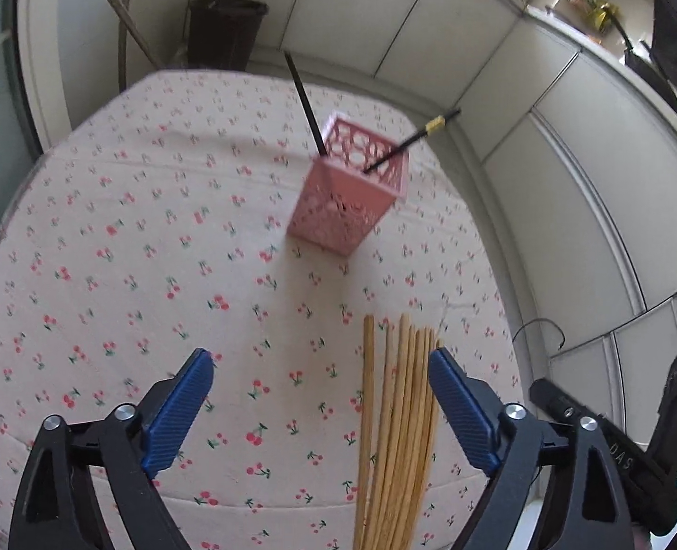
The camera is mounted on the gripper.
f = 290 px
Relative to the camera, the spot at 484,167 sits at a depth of 38 in.
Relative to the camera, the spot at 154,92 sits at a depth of 12 in.
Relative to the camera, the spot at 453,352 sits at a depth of 11 in.
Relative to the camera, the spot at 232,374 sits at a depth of 8 in.
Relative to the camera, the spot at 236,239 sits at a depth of 10 in.
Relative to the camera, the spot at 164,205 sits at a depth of 9 in.
